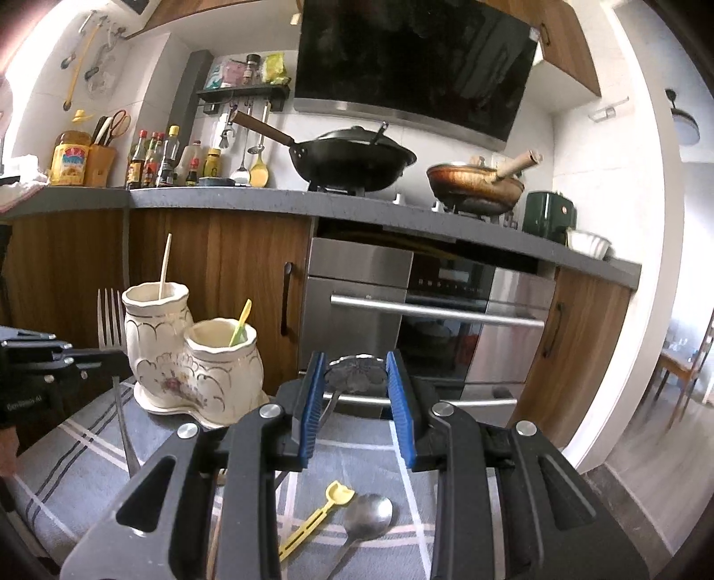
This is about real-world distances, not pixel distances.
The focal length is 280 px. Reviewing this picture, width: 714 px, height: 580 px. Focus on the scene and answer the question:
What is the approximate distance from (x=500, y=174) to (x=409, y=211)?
339 millimetres

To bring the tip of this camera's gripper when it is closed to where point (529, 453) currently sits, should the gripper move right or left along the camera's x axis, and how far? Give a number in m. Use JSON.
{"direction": "right", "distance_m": 0.048}

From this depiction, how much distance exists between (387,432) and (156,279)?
1.938 ft

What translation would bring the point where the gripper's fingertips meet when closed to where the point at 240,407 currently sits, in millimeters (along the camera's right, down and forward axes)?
(-121, 85, 126)

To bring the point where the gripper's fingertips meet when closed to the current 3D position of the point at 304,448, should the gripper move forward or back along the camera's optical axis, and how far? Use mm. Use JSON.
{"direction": "back", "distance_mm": 60}

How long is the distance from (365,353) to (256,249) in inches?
12.38

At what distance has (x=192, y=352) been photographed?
0.765 ft

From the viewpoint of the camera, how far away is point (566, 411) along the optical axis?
66.8cm

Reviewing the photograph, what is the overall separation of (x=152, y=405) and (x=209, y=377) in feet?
0.380

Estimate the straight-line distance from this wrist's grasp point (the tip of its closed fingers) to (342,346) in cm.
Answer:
45.6

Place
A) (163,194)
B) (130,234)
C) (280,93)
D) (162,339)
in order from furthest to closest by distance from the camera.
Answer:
1. (280,93)
2. (130,234)
3. (163,194)
4. (162,339)

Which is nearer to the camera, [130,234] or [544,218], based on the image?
[130,234]

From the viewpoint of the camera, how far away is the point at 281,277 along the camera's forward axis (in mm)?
538

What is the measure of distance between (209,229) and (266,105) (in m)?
0.721

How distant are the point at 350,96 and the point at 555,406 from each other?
1.322 m

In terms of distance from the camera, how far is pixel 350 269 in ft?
1.766

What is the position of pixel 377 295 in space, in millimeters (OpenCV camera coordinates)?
(47, 6, 552)

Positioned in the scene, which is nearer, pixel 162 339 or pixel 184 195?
pixel 162 339

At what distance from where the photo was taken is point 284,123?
959 millimetres

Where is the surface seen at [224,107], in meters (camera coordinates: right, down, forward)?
(-0.568, -0.815, 0.908)

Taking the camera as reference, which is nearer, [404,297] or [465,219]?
[465,219]

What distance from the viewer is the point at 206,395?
23.6 cm

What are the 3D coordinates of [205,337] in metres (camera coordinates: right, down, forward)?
(-0.170, 0.053, 0.281)

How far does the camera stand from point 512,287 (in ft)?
1.825

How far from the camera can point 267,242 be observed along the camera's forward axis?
520mm

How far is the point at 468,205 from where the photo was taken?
0.736 m

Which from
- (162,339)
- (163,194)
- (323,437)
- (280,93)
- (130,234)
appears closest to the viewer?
(162,339)
